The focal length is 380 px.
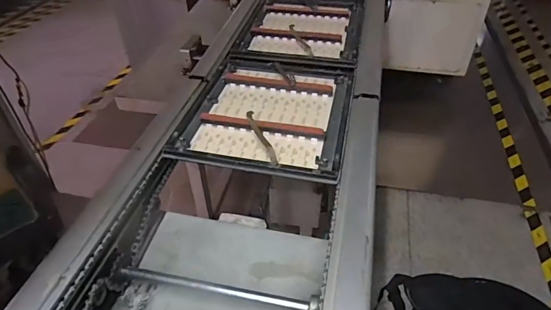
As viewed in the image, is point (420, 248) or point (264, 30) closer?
point (264, 30)

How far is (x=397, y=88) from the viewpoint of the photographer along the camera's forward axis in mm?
2259

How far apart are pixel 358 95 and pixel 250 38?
1.018ft

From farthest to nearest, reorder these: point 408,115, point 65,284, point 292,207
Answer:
point 408,115, point 292,207, point 65,284

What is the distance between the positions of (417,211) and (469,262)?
0.246 meters

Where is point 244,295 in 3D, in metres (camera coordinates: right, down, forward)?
(-0.041, 0.184, 0.504)

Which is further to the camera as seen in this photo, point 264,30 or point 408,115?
point 408,115

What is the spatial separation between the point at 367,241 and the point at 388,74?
1.953m

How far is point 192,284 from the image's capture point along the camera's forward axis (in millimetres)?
510

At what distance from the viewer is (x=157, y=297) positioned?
54.3 cm

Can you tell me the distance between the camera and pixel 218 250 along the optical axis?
58.8 cm

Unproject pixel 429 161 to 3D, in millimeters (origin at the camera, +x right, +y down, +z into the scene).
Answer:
(759, 31, 1893)

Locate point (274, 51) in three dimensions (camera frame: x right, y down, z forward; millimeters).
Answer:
(-2, -225, 830)

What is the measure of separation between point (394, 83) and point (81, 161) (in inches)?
67.48

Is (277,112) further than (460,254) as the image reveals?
No

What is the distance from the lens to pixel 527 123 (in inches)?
69.99

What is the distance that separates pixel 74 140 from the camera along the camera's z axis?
181.1 cm

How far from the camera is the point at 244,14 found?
96.3cm

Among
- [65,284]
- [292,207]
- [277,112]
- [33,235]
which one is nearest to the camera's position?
[65,284]

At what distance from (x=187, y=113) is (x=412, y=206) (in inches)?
42.93

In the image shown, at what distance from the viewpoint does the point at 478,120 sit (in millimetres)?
1920

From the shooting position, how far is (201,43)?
99.1 centimetres

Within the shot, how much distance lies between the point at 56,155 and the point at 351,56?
138.9 centimetres
